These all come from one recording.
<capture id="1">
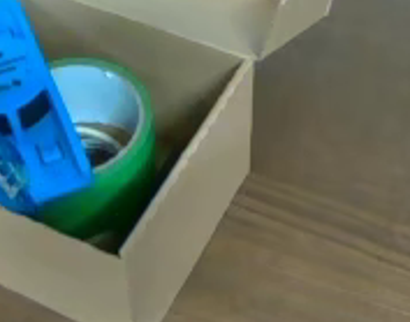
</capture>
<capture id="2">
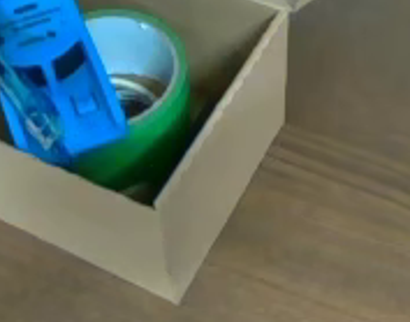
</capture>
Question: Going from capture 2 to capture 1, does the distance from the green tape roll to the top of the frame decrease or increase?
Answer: increase

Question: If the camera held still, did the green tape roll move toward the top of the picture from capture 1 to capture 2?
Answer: yes

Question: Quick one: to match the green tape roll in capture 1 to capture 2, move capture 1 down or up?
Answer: up

